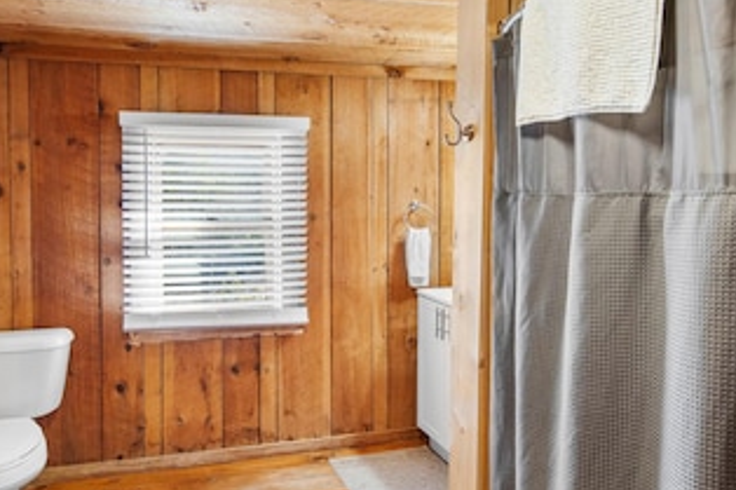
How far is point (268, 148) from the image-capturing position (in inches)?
129

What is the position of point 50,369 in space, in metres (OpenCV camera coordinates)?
(-1.43, 0.56, 2.69)

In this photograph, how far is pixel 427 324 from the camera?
11.0 ft

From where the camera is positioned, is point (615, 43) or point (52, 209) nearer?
point (615, 43)

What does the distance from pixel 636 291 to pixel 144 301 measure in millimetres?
2450

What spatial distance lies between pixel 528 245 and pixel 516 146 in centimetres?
29

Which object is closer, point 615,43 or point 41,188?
point 615,43

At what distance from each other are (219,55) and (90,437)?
2.01 m

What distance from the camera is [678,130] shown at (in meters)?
1.23

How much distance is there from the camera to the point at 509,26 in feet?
5.80

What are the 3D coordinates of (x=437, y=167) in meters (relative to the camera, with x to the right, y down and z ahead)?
(0.38, -0.43, 3.66)

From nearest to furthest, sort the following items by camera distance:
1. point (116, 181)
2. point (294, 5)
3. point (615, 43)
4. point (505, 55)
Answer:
point (615, 43) → point (505, 55) → point (294, 5) → point (116, 181)

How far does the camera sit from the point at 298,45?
306 centimetres

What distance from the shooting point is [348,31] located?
290 centimetres

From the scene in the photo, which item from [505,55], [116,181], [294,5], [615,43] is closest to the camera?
[615,43]

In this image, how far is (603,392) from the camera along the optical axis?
1.34 meters

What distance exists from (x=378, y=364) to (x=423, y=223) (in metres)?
0.84

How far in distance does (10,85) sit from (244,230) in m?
1.29

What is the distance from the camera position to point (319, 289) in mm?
3429

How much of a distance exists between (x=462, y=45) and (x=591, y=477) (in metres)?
1.36

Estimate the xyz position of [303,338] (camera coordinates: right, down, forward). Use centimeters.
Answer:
(-37, 52, 340)

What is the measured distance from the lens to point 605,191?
1.37 meters

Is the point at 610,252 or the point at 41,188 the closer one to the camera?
the point at 610,252
